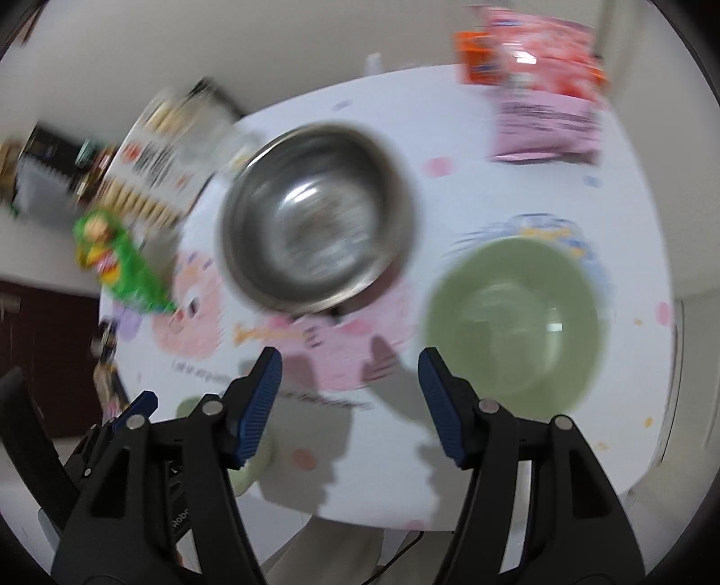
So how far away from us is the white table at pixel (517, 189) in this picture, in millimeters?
About 218 mm.
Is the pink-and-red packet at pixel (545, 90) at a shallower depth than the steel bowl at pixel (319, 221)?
yes
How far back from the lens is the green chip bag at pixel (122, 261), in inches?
The green chip bag at pixel (122, 261) sits about 10.6 in away.
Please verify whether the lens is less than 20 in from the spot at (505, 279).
yes
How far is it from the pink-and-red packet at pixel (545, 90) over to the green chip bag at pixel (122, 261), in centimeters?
It comes to 50.2 cm.
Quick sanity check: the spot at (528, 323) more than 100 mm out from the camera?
yes
